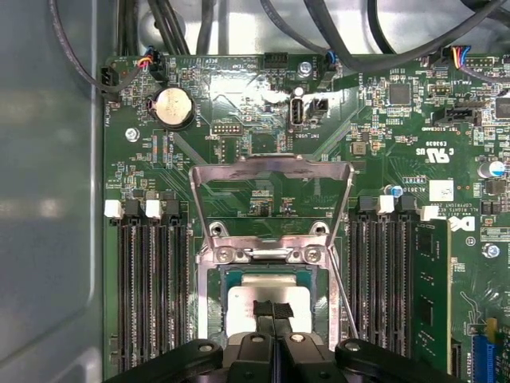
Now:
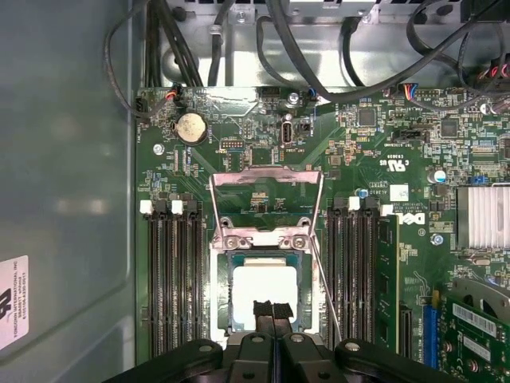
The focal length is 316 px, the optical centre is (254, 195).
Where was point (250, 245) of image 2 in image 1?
[249, 258]
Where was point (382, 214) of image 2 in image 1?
[424, 218]
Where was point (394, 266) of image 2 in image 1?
[444, 289]
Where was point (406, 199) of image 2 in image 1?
[451, 198]
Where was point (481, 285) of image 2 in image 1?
out of view
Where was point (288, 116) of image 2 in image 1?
[298, 91]
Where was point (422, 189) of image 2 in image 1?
[471, 186]
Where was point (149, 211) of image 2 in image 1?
[117, 215]
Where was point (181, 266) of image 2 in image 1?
[160, 284]
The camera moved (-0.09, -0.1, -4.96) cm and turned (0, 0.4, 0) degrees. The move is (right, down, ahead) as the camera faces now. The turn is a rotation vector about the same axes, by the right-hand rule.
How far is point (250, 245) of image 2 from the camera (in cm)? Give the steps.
In image 1: (249, 258)
Lens distortion: small
With the camera's turn undone = (249, 258) rotated by (0, -0.4, 0) degrees = (247, 258)
Disparity in y = 258 - 245 = 13 px
Pixels from centre = 258 - 195 = 63 px
Depth = (focal length * move down - pixels from centre * move ahead) / disparity = (316 * (-0.1) - 63 * (-4.96)) / 13 = (-31.6 - (-312.48)) / 13 = 280.88 / 13 = 21.6 cm
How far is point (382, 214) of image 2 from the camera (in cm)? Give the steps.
In image 1: (424, 218)
Lens distortion: small
With the camera's turn undone = (424, 218) rotated by (0, -0.4, 0) degrees = (421, 218)
Disparity in x = 421 - 382 = 39 px
Pixels from centre = 421 - 254 = 167 px
Depth = (focal length * move right - pixels from centre * move ahead) / disparity = (316 * (-0.09) - 167 * (-4.96)) / 39 = (-28.44 - (-828.32)) / 39 = 799.88 / 39 = 20.5 cm
